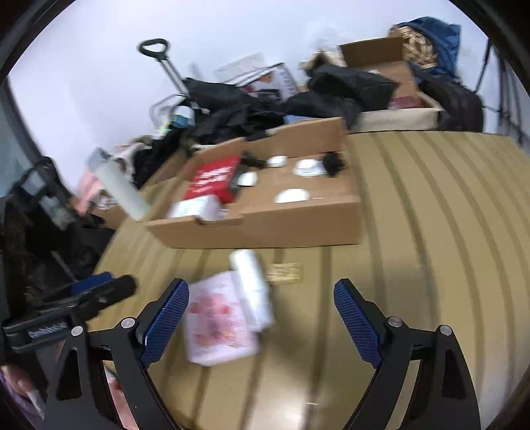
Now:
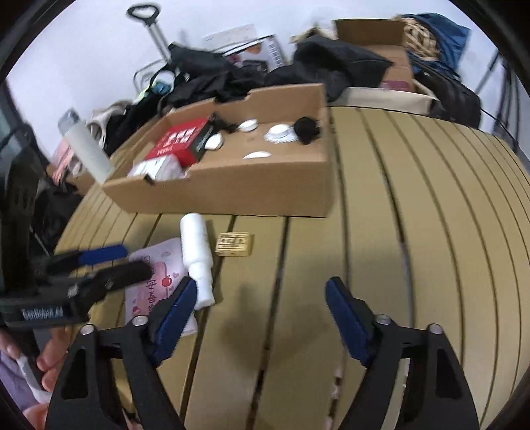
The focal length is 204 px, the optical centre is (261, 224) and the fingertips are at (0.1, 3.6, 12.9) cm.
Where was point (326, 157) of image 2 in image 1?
[356, 197]
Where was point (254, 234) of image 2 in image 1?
[302, 264]
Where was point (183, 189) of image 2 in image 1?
[231, 228]
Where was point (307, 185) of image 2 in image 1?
[342, 220]
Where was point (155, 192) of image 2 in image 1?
[204, 231]
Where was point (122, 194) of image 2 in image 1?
[167, 233]
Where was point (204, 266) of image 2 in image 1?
[264, 295]
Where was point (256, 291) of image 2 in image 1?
[307, 312]
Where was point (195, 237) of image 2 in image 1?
[251, 271]
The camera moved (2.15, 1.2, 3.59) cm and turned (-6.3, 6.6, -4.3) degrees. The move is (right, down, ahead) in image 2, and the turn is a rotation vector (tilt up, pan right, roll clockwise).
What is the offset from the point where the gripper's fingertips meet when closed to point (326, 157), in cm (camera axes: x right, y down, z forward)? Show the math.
Same point in image 1: (356, 197)
Lens distortion: too large to triangulate
Estimated depth ~ 14.1 cm
Right of the camera ~ 4.9 cm
Down from the camera ~ -5.0 cm
From the fingertips = (right, down, depth) - fingertips = (4.9, -5.0, 14.1) - (0.1, 3.6, 12.9) = (4.8, -8.6, 1.2) cm
Between the fingers? no
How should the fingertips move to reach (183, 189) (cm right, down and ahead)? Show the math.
Same point in image 1: (231, 228)
Lens distortion: too large to triangulate
Estimated depth ~ 20.2 cm
Right of the camera ~ -8.3 cm
Down from the camera ~ -3.7 cm
From the fingertips = (right, down, depth) - fingertips = (-8.3, -3.7, 20.2) - (0.1, 3.6, 12.9) = (-8.4, -7.3, 7.3) cm
Between the fingers? no
